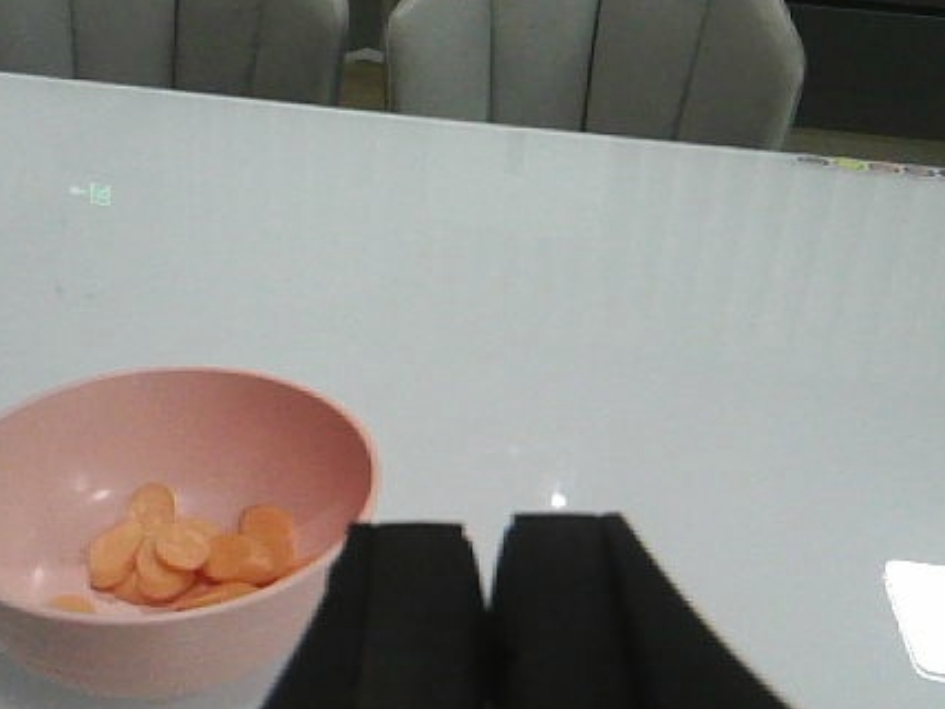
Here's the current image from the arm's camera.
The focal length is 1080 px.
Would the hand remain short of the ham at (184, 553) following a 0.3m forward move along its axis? Nope
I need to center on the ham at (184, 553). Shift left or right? Easy: left.
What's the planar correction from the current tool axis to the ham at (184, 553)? The sideways and vertical offset from the gripper's axis to the ham at (184, 553) is 9.7cm to the left and 13.4cm down.
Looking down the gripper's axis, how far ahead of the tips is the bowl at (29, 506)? Something like 21.2cm.
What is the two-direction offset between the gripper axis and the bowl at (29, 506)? The gripper should go 14.6cm to the left and 11.7cm down.
